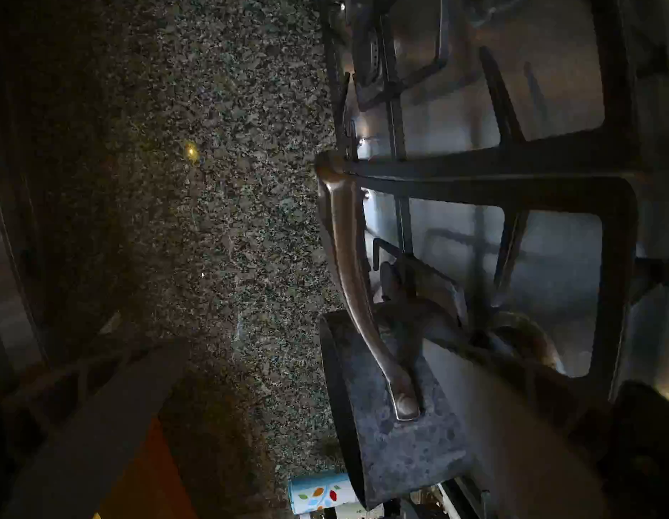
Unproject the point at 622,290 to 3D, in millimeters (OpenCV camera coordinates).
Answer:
(110, 12, 123)

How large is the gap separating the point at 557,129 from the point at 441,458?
168 millimetres

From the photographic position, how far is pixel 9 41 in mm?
441

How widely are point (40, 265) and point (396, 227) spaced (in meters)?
0.616

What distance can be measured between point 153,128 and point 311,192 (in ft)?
0.958

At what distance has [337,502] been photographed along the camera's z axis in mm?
619

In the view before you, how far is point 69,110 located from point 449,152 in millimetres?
613

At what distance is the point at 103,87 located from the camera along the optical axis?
504mm

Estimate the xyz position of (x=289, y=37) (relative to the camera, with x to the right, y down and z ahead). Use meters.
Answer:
(-0.072, -0.373, 0.546)

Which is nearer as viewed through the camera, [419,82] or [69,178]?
[419,82]

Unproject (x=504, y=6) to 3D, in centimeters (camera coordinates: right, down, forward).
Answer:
(8.6, -12.5, 15.4)

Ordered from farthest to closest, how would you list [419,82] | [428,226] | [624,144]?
1. [428,226]
2. [419,82]
3. [624,144]

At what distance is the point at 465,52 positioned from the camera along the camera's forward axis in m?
0.196

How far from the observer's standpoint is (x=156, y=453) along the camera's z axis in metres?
0.629

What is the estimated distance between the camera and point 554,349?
17.2 cm

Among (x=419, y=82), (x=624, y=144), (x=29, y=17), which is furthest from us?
(x=29, y=17)

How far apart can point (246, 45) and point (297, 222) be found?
31.4cm

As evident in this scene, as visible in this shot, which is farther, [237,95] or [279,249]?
[279,249]

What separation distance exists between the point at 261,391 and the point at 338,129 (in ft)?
1.714

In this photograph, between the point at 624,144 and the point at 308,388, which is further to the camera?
the point at 308,388

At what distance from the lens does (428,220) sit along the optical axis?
29.3 centimetres

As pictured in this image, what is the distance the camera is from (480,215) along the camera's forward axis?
21.5 centimetres

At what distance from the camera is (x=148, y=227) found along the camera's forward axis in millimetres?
574
